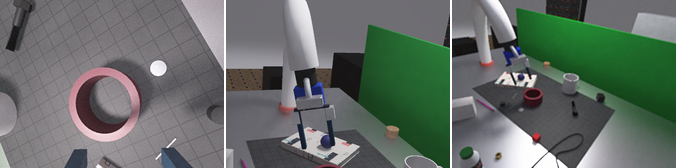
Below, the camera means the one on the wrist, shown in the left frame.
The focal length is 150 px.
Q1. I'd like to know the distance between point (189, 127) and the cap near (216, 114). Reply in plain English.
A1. The Euclidean distance from point (189, 127) to the cap near (216, 114) measures 40 millimeters.

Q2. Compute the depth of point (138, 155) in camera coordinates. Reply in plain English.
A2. Point (138, 155) is at a depth of 231 millimeters.

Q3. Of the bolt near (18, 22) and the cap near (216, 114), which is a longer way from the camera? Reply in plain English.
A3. Of the two, the bolt near (18, 22) and the cap near (216, 114), the farther is the bolt.

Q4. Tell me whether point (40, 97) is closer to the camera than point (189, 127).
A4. No

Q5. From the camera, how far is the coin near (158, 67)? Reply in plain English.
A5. The scene depth at the coin near (158, 67) is 221 millimeters.

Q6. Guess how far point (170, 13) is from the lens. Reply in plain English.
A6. The camera's distance to point (170, 13) comes out to 218 millimeters.

